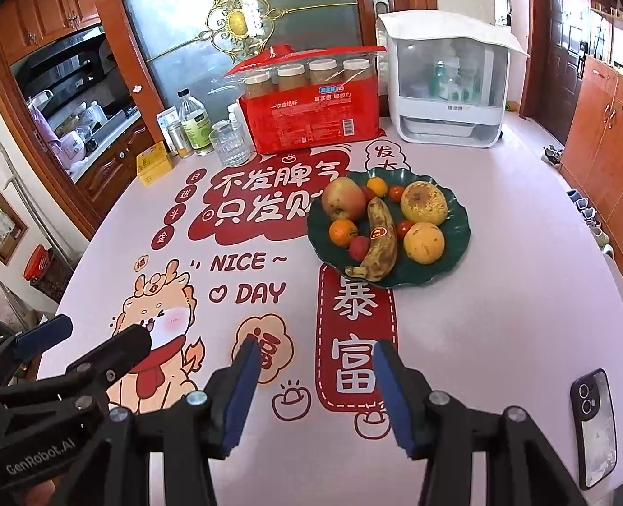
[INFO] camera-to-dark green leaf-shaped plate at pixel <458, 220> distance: 36cm
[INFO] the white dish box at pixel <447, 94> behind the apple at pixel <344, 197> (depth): 7cm
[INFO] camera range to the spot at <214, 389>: 8cm
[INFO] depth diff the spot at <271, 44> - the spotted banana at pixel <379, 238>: 21cm
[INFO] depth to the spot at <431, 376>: 26cm
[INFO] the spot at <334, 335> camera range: 32cm
